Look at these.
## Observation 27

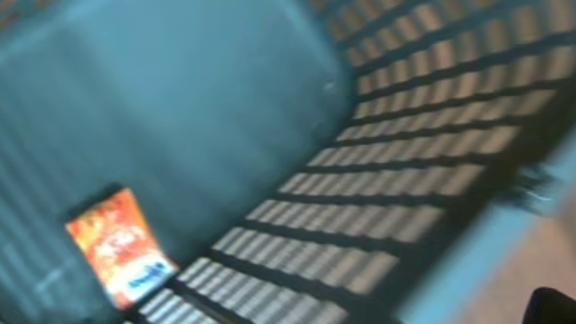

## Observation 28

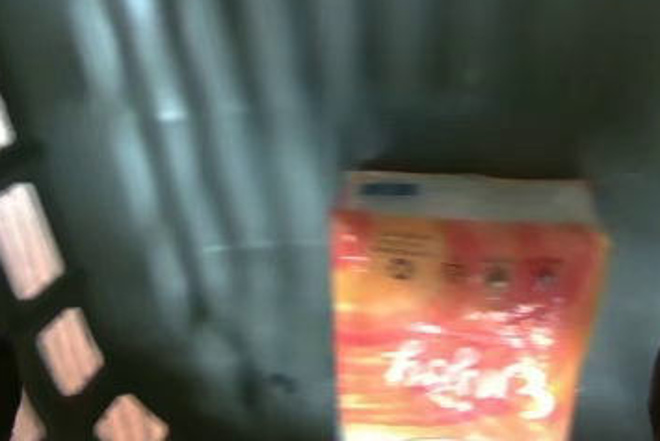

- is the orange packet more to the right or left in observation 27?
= left
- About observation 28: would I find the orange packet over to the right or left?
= right
